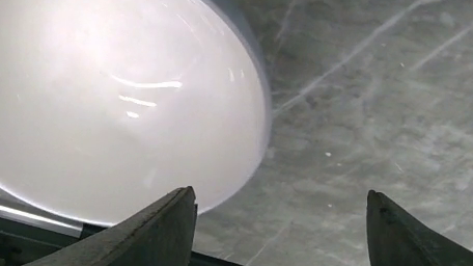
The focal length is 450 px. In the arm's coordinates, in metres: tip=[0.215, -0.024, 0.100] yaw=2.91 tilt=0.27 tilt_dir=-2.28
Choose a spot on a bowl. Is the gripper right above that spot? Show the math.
Bowl: pixel (92, 84)
Spot straight below the gripper: (272, 145)
Error right in the image ≈ -0.069 m
Error up in the image ≈ 0.017 m
Image right, in the arm's axes = (cos(yaw), sin(yaw)) = (cos(2.91), sin(2.91)) = (-0.973, 0.230)
Image up, in the arm's axes = (-sin(yaw), cos(yaw)) = (-0.230, -0.973)
Move = error right × image right + error up × image up = -0.069 × (-0.973, 0.230) + 0.017 × (-0.230, -0.973) = (0.063, -0.032) m
Goal = tip + move = (0.215, -0.024) + (0.063, -0.032) = (0.278, -0.056) m
Length of the move = √(0.063² + (-0.032)²) = 0.071 m
Lined up (within 0.02 m)? 0.071 ≥ 0.02, so no
